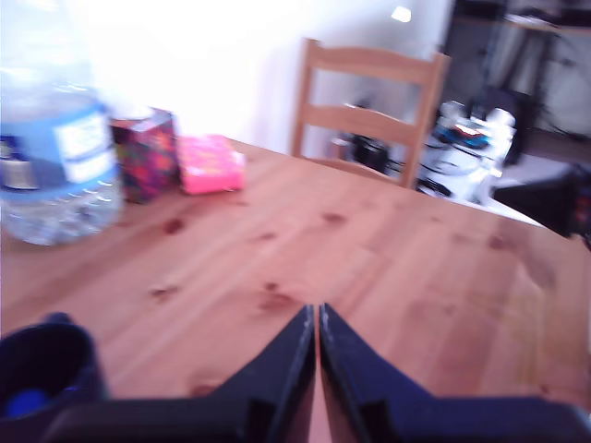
the spot at (x=510, y=53) distance from viewpoint:
2657 mm.
the spot at (x=457, y=75) depth estimate:
2589 mm.
farther target (the spot at (x=300, y=243), the spot at (x=312, y=63)):
The spot at (x=312, y=63).
camera depth of the spot at (x=285, y=212):
632 mm.
the spot at (x=328, y=267) z distance from camera:
526 mm.
